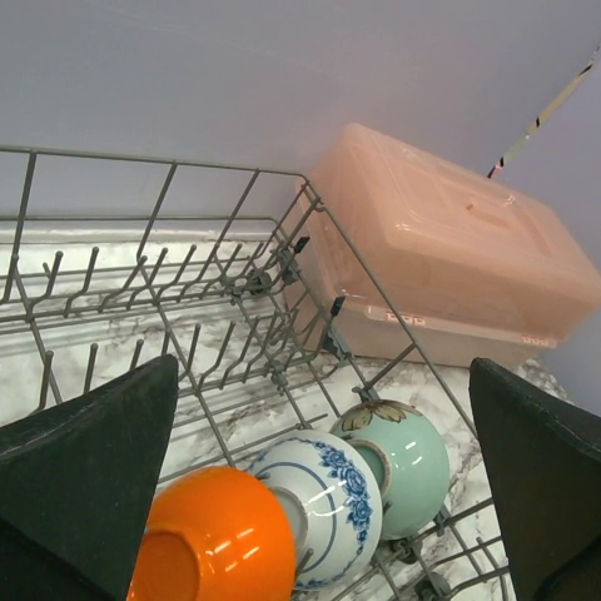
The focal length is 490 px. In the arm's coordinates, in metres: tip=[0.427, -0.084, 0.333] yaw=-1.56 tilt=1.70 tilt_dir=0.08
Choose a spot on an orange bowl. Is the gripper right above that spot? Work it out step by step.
Orange bowl: pixel (217, 544)
Where the gripper would land: (149, 580)
Error right in the image: about 0.029 m
Error up in the image: about 0.020 m
Image right, in the arm's axes = (cos(yaw), sin(yaw)) = (cos(-1.56), sin(-1.56)) = (0.011, -1.000)
Image up, in the arm's axes = (-sin(yaw), cos(yaw)) = (1.000, 0.011)
Move = error right * image right + error up * image up = 0.029 * (0.011, -1.000) + 0.020 * (1.000, 0.011) = (0.020, -0.029) m
New position = tip + move = (0.427, -0.084) + (0.020, -0.029) = (0.447, -0.113) m
Distance to move = sqrt(0.020^2 + (-0.029)^2) = 0.035 m
Lined up (within 0.02 m)? 0.035 >= 0.02, so no
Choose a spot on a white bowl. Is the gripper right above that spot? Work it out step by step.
White bowl: pixel (324, 487)
Where the gripper would land: (149, 580)
Error right in the image: about 0.097 m
Error up in the image: about 0.071 m
Image right, in the arm's axes = (cos(yaw), sin(yaw)) = (cos(-1.56), sin(-1.56)) = (0.011, -1.000)
Image up, in the arm's axes = (-sin(yaw), cos(yaw)) = (1.000, 0.011)
Move = error right * image right + error up * image up = 0.097 * (0.011, -1.000) + 0.071 * (1.000, 0.011) = (0.072, -0.096) m
New position = tip + move = (0.427, -0.084) + (0.072, -0.096) = (0.499, -0.180) m
Distance to move = sqrt(0.072^2 + (-0.096)^2) = 0.120 m
Lined up (within 0.02 m)? 0.120 >= 0.02, so no
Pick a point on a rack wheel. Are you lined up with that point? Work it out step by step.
Rack wheel: pixel (433, 582)
Where the gripper would land: (149, 580)
Error right in the image: about 0.266 m
Error up in the image: about 0.067 m
Image right, in the arm's axes = (cos(yaw), sin(yaw)) = (cos(-1.56), sin(-1.56)) = (0.011, -1.000)
Image up, in the arm's axes = (-sin(yaw), cos(yaw)) = (1.000, 0.011)
Move = error right * image right + error up * image up = 0.266 * (0.011, -1.000) + 0.067 * (1.000, 0.011) = (0.070, -0.265) m
New position = tip + move = (0.427, -0.084) + (0.070, -0.265) = (0.497, -0.349) m
Distance to move = sqrt(0.070^2 + (-0.265)^2) = 0.274 m
Lined up (within 0.02 m)? 0.274 >= 0.02, so no
